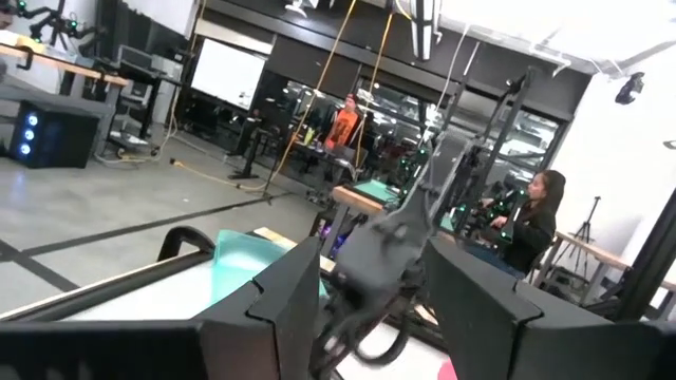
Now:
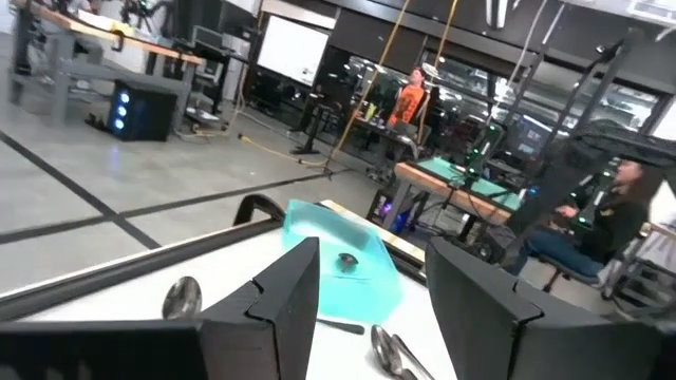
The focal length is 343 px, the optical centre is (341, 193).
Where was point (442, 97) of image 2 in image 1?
[377, 121]
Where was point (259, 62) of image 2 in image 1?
[193, 85]
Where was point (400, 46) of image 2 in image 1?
[336, 73]
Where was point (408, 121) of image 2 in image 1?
[344, 145]
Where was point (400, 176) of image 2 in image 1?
[338, 200]
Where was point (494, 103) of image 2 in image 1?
[425, 127]
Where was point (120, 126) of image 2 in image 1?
[27, 151]
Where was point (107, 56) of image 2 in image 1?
[13, 74]
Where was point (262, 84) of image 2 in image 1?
[196, 108]
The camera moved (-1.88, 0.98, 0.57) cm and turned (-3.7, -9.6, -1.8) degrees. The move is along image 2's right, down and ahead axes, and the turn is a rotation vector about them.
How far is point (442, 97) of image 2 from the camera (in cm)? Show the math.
Same point in image 1: (377, 121)
Lens distortion: small
Without the rotation = (377, 121) rotated by (3.7, 9.6, 1.8) degrees = (441, 97)
Disparity in x = 441 - 442 = -1 px, too small to triangulate
Depth by eye ~ 448.4 cm
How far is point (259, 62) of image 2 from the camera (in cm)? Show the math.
Same point in image 1: (193, 85)
Lens distortion: small
Without the rotation = (193, 85) rotated by (3.7, 9.6, 1.8) degrees = (258, 63)
Disparity in x = 258 - 259 = -1 px, too small to triangulate
Depth by eye ~ 521.3 cm
